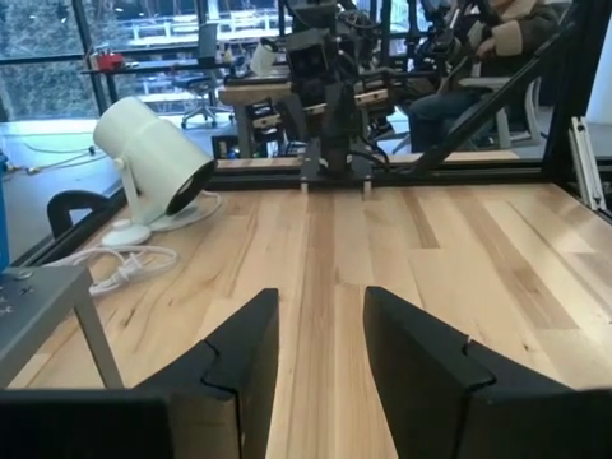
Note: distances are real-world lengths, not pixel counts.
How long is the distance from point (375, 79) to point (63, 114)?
4.821m

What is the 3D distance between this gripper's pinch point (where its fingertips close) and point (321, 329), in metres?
0.295

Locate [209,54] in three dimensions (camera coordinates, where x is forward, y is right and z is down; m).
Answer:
(3.669, -0.868, -1.572)

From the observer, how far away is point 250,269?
1.627ft

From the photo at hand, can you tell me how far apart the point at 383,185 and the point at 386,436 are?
1.615 ft

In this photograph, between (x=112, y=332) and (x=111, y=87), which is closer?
(x=112, y=332)

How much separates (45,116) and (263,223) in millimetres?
4827

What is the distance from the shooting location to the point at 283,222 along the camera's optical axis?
0.612 m

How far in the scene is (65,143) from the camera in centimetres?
415.4

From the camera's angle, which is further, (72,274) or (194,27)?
(194,27)

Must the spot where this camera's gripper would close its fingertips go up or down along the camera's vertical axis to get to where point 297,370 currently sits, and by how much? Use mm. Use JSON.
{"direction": "down", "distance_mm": 99}

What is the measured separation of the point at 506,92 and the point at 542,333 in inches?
16.25

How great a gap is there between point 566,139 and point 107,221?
0.732 meters

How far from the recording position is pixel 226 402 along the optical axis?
51mm

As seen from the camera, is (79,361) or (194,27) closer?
(79,361)

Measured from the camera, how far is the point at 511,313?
405mm

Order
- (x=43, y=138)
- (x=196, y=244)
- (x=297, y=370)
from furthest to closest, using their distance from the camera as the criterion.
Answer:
(x=43, y=138) > (x=196, y=244) > (x=297, y=370)

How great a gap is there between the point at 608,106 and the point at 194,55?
373.2cm

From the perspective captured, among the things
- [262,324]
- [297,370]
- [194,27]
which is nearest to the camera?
[262,324]

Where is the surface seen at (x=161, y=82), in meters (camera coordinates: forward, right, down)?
(3.831, -1.368, -1.387)

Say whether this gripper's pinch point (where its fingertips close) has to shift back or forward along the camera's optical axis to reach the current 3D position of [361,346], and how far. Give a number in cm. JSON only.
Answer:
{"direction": "forward", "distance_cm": 26.2}

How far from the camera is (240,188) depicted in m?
0.742

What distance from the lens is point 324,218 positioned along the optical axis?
61.5 cm

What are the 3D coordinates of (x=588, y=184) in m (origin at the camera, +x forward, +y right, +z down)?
(0.616, 0.411, -0.066)

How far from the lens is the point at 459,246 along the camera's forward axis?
1.716 feet

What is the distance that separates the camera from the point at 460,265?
48.6 cm

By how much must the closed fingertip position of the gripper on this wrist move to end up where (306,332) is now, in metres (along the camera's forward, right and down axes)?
(0.282, -0.005, 0.077)
